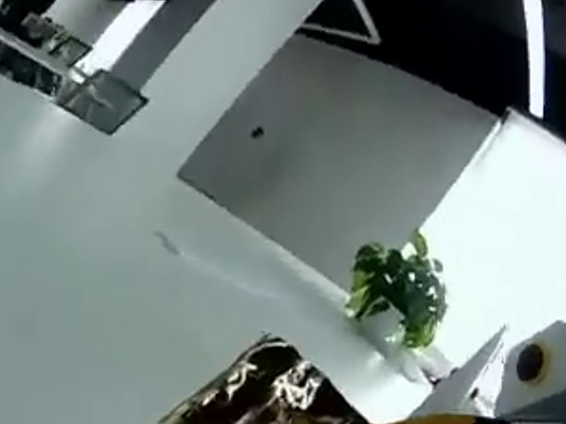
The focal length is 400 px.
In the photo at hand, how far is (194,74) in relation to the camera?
2.792 metres

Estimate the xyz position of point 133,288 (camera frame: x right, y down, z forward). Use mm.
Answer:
(-123, 62, 309)

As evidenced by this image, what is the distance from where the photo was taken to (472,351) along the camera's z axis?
2312mm

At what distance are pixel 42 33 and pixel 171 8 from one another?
115.8 cm

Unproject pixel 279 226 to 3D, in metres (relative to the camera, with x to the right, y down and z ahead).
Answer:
(-0.031, 0.114, 3.260)

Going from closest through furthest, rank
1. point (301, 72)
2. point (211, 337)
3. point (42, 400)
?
point (42, 400), point (211, 337), point (301, 72)

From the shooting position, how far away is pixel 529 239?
7.917 ft

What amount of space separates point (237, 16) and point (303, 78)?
118.8 centimetres

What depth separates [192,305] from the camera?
0.373 metres

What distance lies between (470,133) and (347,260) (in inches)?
55.92

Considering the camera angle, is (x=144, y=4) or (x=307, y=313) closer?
(x=307, y=313)

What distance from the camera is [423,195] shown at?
2.856 m

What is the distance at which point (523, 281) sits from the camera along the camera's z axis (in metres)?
2.327

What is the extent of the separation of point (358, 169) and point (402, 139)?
17.56 inches

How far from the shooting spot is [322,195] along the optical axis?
3.200m

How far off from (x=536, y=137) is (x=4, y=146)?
3279 millimetres

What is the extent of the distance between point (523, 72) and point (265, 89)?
247.7cm

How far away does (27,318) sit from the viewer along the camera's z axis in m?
0.176

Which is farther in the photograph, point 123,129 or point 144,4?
point 144,4

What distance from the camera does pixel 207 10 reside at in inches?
102.66

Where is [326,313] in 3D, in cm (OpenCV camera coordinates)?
(11.1, 24.4, 95.9)

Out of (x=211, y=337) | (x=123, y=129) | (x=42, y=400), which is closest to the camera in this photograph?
(x=42, y=400)

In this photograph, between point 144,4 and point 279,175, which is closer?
point 279,175
